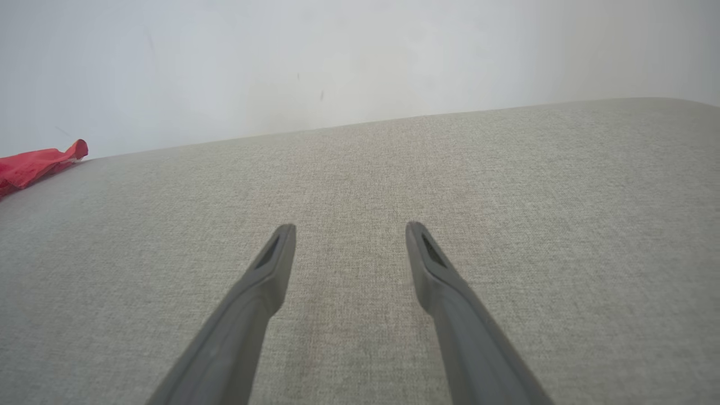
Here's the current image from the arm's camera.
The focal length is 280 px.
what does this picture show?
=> two gray gripper fingers reach out over a mostly bare grayish-beige fabric surface, with a bit of red cloth at the left edge and a pale wall behind.
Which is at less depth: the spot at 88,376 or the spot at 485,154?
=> spot at 88,376
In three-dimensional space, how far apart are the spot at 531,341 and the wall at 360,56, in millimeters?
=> 444
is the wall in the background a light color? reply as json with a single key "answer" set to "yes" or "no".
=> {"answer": "yes"}
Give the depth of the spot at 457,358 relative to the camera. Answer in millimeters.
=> 66
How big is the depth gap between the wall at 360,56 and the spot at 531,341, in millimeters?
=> 315
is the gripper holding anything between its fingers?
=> no, there's nothing between the fingers.
